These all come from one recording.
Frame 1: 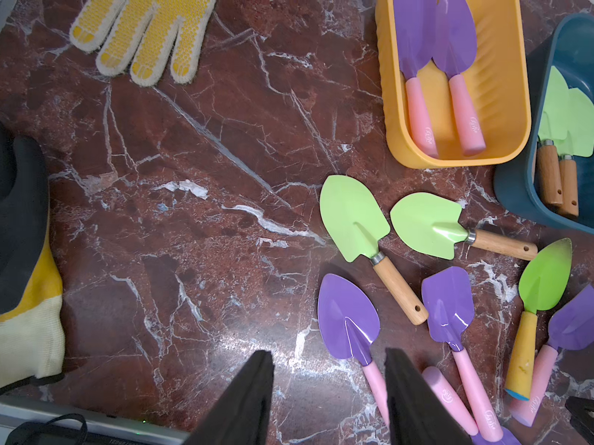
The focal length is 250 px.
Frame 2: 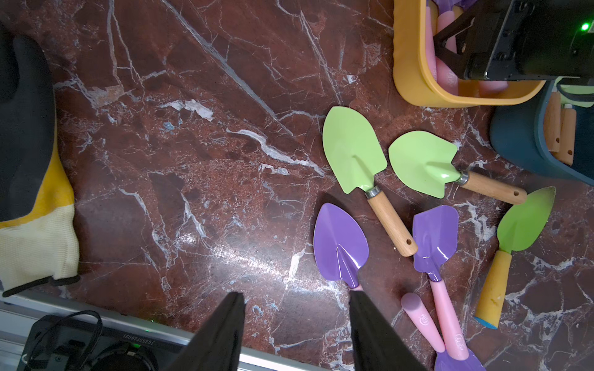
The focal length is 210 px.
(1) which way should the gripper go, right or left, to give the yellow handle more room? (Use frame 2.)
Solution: left
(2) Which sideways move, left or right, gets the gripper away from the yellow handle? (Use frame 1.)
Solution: left
